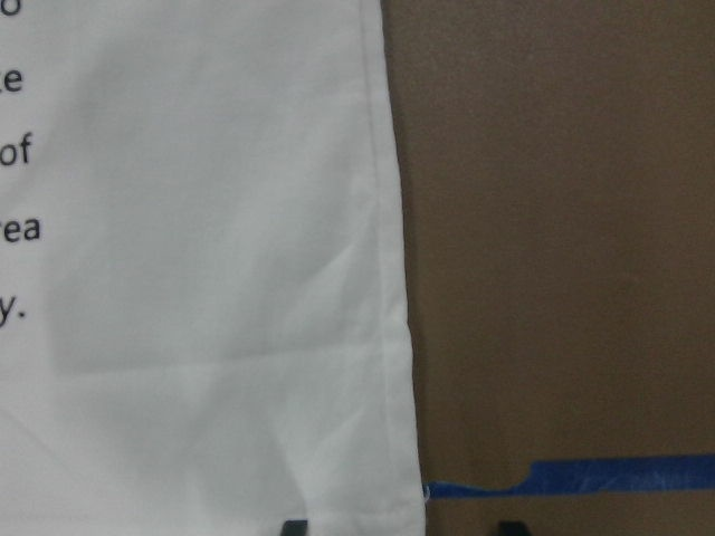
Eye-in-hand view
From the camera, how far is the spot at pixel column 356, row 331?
150 mm.

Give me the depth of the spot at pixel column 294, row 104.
149 mm.

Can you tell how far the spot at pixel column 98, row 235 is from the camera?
152 mm.

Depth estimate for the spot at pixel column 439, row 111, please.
150 mm.

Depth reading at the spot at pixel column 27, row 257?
152 mm.

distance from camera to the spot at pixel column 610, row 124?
149 mm.

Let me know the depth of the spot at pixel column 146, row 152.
151 mm.

